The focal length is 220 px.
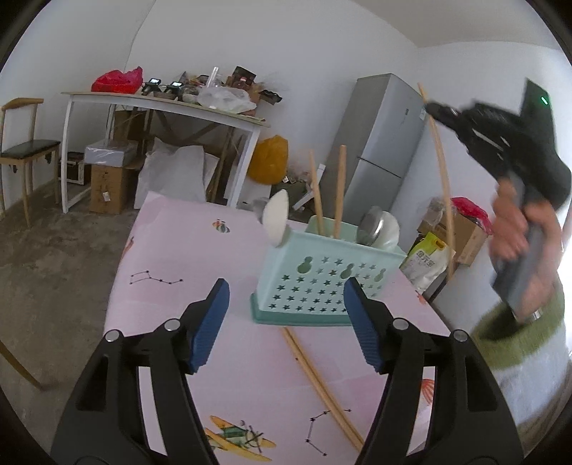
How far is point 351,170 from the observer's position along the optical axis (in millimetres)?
1864

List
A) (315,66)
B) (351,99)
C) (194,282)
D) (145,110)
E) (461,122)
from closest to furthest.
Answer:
(461,122) → (194,282) → (145,110) → (315,66) → (351,99)

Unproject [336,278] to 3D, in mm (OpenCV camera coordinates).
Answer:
(61, 63, 264)

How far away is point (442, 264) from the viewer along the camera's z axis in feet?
3.645

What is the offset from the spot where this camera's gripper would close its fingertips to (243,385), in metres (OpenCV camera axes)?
(-0.045, 0.127, 0.050)

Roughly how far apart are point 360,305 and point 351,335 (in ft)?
0.845

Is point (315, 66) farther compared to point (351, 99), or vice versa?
point (351, 99)

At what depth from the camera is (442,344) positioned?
6.2 cm

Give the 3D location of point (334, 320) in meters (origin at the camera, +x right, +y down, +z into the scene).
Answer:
(0.071, 0.139, 0.306)

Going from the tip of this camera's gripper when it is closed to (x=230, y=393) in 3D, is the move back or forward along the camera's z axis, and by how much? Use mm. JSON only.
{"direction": "forward", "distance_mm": 37}

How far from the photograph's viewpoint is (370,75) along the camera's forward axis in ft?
6.269

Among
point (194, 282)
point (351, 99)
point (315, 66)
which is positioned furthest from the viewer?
point (351, 99)

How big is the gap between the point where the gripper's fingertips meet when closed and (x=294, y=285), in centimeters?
12.8

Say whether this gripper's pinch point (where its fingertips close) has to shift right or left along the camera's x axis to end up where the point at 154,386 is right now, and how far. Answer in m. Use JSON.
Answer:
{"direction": "left", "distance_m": 0.039}

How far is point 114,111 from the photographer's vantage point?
1.171 m

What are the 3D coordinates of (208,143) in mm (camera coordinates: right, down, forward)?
(-693, -734, 1739)

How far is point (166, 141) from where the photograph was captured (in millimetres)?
1606

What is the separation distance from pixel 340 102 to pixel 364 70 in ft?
1.727

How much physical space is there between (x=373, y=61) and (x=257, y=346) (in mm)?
2776

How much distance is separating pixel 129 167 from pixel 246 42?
1648 mm

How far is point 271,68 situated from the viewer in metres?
1.740

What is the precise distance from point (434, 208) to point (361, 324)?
1.613m

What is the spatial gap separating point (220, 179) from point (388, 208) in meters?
1.633

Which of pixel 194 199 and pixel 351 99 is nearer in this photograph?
pixel 194 199

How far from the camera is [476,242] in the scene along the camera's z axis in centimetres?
108.0

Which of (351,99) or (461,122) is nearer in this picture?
(461,122)

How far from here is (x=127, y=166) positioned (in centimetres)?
99.3
